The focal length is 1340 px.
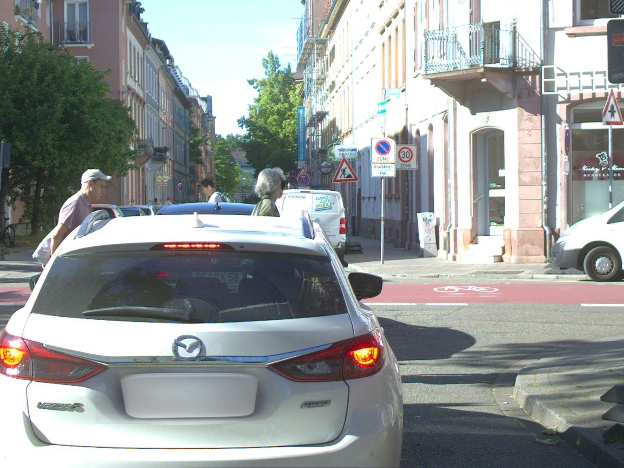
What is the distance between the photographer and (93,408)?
513 cm

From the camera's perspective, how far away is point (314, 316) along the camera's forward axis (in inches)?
206

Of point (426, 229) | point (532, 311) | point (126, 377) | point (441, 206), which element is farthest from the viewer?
point (426, 229)

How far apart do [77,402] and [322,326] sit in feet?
3.31

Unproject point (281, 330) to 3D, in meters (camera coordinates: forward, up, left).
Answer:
(5.27, -0.38, 0.12)

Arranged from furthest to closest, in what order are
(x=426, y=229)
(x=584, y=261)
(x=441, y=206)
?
(x=426, y=229) > (x=441, y=206) > (x=584, y=261)

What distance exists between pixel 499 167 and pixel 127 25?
135 ft

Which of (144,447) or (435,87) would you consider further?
(435,87)

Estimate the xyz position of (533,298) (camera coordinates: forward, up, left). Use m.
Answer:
(19.42, -0.93, -3.21)

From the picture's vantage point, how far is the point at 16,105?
40964 mm

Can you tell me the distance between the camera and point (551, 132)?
95.4ft

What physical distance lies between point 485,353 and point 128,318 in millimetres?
8451

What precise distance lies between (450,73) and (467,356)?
70.8ft

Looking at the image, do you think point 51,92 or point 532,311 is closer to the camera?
point 532,311

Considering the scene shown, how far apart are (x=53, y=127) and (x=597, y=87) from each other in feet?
63.4

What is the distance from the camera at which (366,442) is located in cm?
517

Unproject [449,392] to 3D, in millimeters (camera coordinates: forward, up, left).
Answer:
(10654, -1253, -1095)

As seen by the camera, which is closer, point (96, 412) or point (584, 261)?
point (96, 412)

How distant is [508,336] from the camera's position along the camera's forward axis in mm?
14812

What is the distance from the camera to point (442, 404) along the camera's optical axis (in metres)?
10.1

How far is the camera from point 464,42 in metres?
30.8

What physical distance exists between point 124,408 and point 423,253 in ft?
103

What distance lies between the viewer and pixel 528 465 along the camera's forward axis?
7.96 m
